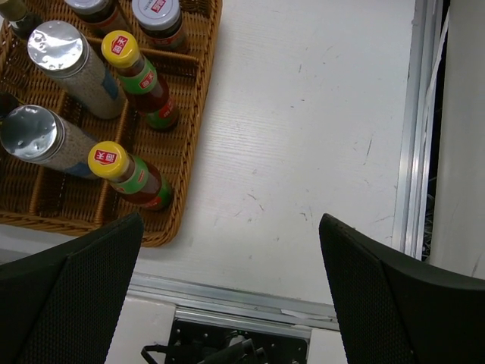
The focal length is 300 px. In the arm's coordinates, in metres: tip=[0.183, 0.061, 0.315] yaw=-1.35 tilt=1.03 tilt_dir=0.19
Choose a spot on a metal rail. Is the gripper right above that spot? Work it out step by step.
Metal rail: at (296, 305)
Going straight down, the gripper lands at: (227, 225)
Gap right in the image ~ 0.105 m
Gap up in the image ~ -0.119 m
Image right, in the arm's axes = (cos(yaw), sin(yaw)) = (cos(-1.35), sin(-1.35)) = (0.219, -0.976)
Image up, in the arm's axes = (-sin(yaw), cos(yaw)) = (0.976, 0.219)
Move = gap right * image right + gap up * image up = 0.105 * (0.219, -0.976) + (-0.119) * (0.976, 0.219) = (-0.093, -0.129) m
Target = tip + move = (0.183, 0.061) + (-0.093, -0.129) = (0.090, -0.068) m
Length of the move = sqrt((-0.093)**2 + (-0.129)**2) = 0.159 m
Lined up (within 0.02 m)? 0.159 >= 0.02, so no
